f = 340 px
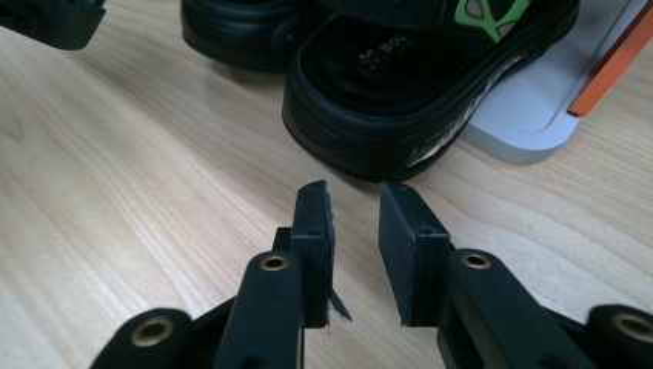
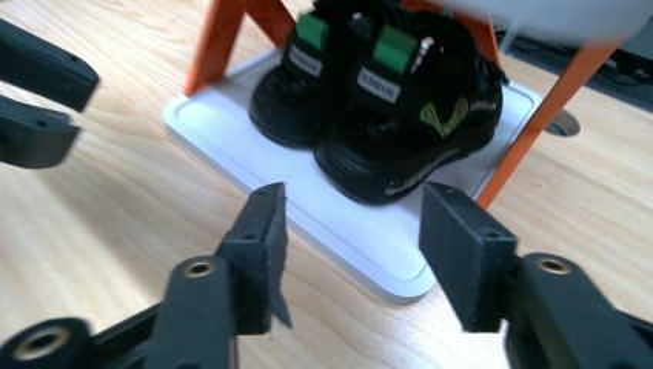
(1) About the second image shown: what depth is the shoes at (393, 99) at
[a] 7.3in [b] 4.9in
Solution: [a]
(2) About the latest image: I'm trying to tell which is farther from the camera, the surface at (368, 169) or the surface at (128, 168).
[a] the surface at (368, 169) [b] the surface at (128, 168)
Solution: [b]
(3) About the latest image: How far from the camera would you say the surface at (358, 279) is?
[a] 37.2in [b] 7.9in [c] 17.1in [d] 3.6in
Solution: [b]
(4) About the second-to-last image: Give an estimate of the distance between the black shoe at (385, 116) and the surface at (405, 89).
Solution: 0.6in
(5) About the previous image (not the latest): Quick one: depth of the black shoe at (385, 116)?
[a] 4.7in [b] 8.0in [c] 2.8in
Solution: [a]
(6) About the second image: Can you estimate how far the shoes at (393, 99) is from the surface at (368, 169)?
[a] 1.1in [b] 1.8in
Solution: [b]
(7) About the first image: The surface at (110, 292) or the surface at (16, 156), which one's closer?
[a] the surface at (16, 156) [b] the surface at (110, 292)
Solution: [b]
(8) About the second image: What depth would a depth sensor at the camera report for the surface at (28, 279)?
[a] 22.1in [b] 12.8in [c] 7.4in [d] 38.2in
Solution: [c]
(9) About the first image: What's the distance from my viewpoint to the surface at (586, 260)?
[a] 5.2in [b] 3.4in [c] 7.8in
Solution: [a]
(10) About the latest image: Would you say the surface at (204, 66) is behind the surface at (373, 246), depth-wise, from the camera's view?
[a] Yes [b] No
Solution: [a]
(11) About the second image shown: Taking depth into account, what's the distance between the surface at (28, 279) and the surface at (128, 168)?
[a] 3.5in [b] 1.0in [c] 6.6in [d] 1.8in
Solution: [a]
